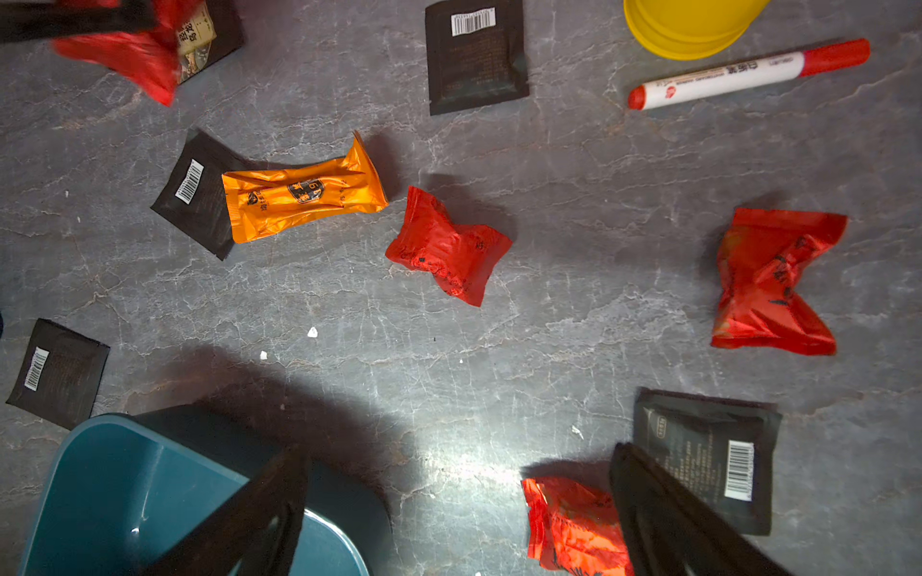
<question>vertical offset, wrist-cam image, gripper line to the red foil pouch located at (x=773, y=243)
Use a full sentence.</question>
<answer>Looking through the wrist camera, the vertical separation between the gripper's forward line and the red foil pouch located at (x=773, y=243) is 1.9 centimeters up.</answer>
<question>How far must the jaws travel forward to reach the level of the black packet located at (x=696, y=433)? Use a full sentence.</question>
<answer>The remaining forward travel before the fingers are even with the black packet located at (x=696, y=433) is 9.5 centimeters.</answer>
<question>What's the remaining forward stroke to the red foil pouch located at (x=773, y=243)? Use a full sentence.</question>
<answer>Only counting the approach direction, the red foil pouch located at (x=773, y=243) is forward of the fingertip plane by 12.8 centimeters.</answer>
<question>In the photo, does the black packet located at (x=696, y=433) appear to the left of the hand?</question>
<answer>Nope.</answer>
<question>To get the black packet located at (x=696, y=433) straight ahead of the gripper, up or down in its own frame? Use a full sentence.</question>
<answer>In the end effector's frame, the vertical direction toward the black packet located at (x=696, y=433) is down.</answer>
